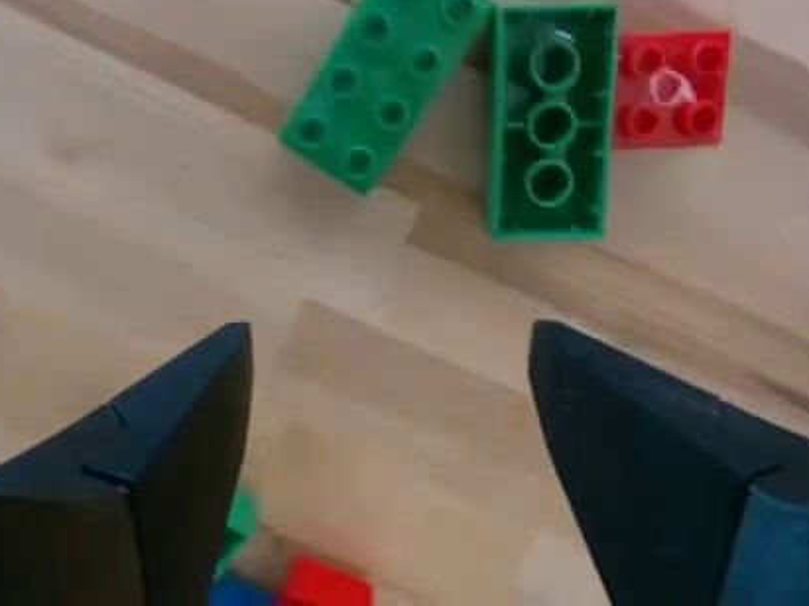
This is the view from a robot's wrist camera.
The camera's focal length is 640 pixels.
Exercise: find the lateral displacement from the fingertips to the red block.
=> 77 millimeters right
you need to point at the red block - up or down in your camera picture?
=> up
